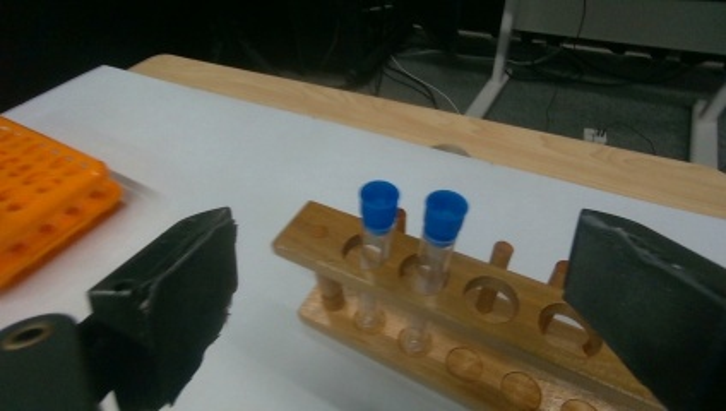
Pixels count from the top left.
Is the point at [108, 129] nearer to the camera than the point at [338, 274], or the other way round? point at [338, 274]
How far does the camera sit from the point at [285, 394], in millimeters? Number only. 216
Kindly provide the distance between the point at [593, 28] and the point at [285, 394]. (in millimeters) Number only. 1630
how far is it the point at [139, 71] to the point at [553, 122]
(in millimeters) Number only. 1388
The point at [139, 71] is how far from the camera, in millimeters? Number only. 600
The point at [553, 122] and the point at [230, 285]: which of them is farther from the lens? point at [553, 122]
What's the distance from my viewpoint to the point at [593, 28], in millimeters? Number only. 1351
